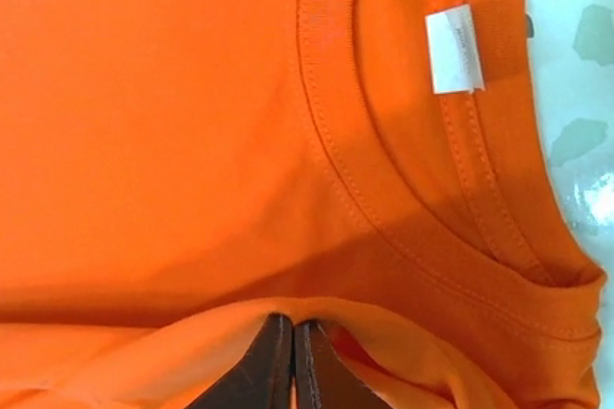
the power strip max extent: no power strip visible
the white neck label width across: 1.5 centimeters
